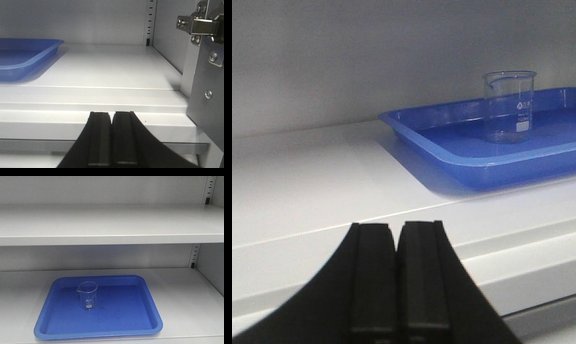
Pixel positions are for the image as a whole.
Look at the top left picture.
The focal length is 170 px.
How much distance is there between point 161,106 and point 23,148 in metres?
0.18

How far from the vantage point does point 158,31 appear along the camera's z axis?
0.51 metres

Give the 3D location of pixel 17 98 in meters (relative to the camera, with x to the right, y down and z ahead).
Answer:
(-0.123, 0.026, 0.228)

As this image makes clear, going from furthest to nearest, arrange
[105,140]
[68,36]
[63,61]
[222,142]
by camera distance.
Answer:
[68,36], [63,61], [222,142], [105,140]

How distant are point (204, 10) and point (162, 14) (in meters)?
0.33

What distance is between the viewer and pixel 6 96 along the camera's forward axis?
9.09 inches

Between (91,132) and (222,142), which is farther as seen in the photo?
(222,142)

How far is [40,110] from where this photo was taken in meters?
0.22

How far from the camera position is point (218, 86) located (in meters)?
0.16

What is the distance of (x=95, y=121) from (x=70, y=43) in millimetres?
535

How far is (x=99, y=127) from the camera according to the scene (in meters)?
0.09

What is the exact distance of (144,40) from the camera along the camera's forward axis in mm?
591

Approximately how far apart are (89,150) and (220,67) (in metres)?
0.14

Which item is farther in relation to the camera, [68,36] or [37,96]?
[68,36]

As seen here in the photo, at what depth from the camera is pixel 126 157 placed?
0.07 meters

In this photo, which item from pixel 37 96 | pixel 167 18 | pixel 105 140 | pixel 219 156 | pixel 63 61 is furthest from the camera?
pixel 167 18

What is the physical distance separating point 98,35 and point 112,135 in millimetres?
533

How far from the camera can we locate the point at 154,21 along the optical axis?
1.864ft

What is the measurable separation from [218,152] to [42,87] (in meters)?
0.24

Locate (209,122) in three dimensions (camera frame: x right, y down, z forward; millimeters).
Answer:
(98, 44, 175)

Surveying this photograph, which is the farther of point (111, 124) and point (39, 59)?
point (39, 59)

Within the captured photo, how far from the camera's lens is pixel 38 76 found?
0.30m

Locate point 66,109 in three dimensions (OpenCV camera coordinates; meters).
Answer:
(-0.057, 0.038, 0.218)
